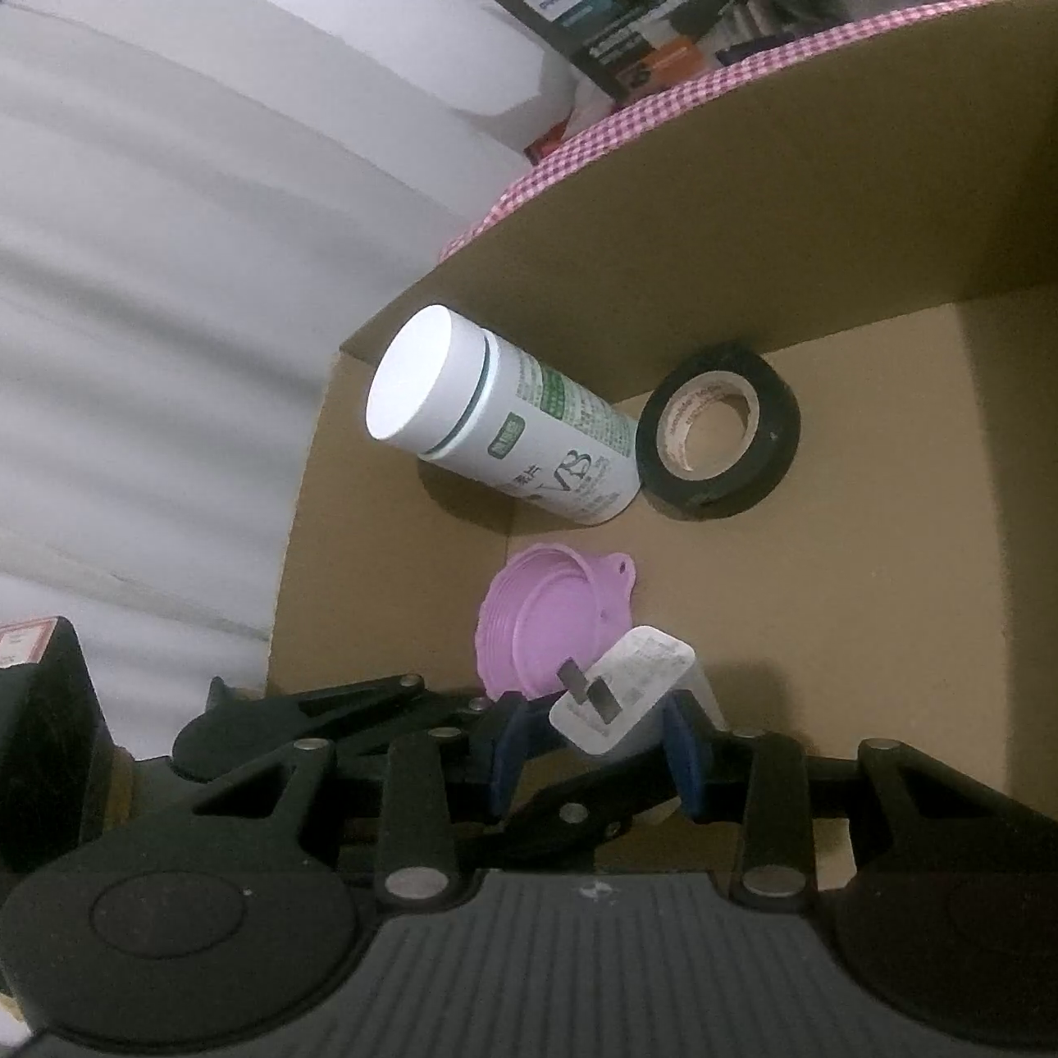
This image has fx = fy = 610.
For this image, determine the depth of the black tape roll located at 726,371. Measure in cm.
It's 22.6 centimeters away.
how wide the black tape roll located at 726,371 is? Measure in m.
About 0.066 meters, judging by the image.
